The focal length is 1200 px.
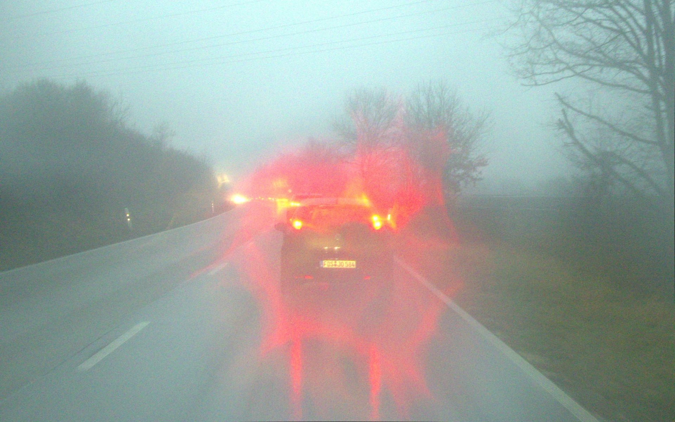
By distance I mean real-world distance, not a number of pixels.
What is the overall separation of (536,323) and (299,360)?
3.76 meters

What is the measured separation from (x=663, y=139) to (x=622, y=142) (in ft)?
15.6

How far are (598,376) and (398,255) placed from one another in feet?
22.2

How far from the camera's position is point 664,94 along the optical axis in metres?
34.0

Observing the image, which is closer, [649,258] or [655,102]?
[649,258]

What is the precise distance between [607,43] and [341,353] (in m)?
21.1

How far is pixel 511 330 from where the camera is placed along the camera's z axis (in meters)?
13.8

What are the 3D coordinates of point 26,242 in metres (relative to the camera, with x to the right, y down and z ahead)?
(-8.85, 1.02, 34.60)

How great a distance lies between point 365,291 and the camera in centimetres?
1661

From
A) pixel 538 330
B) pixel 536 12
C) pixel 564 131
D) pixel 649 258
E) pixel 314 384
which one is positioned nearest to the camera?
pixel 538 330

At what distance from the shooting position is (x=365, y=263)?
1659cm

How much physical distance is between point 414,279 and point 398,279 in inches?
10.1

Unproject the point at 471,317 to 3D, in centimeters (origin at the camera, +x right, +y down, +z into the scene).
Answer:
(168, 135, 1489)

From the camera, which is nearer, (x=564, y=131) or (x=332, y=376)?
(x=332, y=376)

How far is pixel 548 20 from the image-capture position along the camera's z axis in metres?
33.0

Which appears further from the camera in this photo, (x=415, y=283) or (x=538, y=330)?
(x=415, y=283)

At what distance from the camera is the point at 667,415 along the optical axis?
876 cm

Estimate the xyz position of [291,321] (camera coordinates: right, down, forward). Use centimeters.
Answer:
(-60, 157, 1658)

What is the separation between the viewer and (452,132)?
6643cm

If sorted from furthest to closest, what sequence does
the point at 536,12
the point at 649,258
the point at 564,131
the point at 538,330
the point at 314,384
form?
the point at 564,131, the point at 536,12, the point at 649,258, the point at 314,384, the point at 538,330

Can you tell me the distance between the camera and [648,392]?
30.8 feet

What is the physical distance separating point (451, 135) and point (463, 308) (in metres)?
50.5

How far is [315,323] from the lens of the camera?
654 inches
